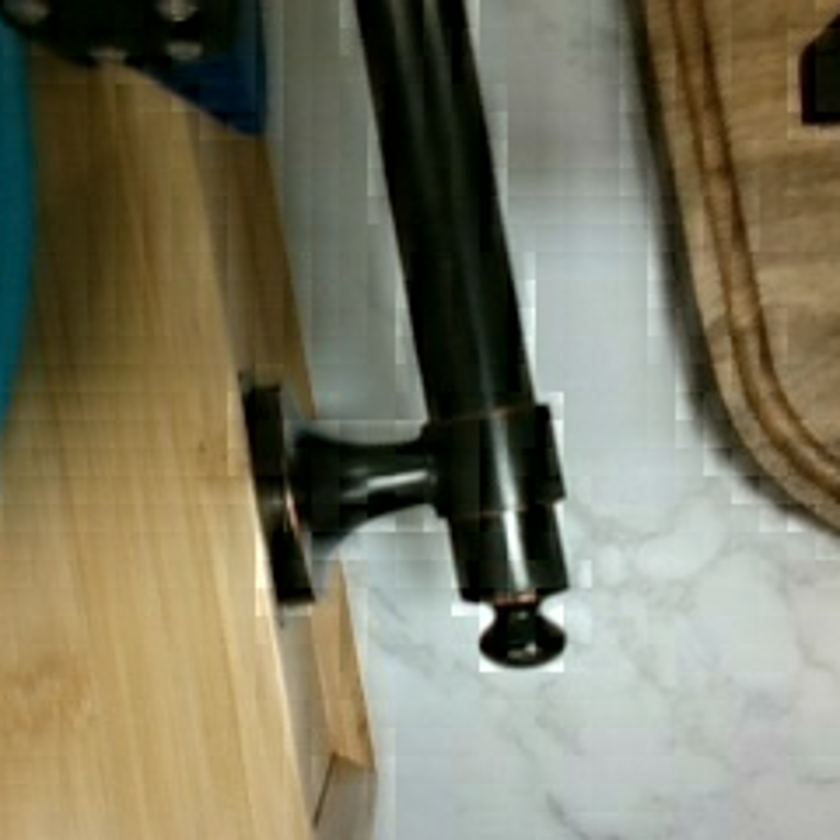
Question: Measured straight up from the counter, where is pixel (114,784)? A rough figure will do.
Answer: Its height is 131 mm.

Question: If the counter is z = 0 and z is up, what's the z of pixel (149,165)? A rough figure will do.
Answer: It's 130 mm up.

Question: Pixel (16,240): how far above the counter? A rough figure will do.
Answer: Its height is 154 mm.

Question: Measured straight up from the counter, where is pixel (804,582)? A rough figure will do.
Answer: Its height is 0 mm.

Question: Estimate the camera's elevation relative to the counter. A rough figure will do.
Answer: The camera is at 296 mm.

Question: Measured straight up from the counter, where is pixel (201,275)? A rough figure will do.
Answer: It's 130 mm up.

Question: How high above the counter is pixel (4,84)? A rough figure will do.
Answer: It's 152 mm up.

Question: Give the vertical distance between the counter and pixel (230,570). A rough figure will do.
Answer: Its height is 130 mm.

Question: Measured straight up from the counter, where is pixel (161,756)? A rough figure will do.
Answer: Its height is 131 mm.

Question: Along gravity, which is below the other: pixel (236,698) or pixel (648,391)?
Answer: It's pixel (648,391).

